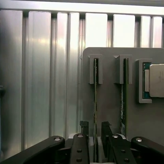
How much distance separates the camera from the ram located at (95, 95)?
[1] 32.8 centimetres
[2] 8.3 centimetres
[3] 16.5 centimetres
[3] 16.5 centimetres

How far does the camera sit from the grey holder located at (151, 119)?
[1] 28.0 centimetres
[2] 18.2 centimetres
[2] 18.2 centimetres

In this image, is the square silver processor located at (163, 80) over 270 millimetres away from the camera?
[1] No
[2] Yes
[1] No

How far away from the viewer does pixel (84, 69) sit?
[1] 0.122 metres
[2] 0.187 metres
[2] 0.187 metres

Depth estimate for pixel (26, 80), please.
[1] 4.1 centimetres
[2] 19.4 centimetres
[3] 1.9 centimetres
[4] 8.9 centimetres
[2] 19.4 centimetres

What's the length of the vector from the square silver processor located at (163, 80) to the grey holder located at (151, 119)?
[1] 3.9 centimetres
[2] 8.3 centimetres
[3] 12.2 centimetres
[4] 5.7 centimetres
[4] 5.7 centimetres

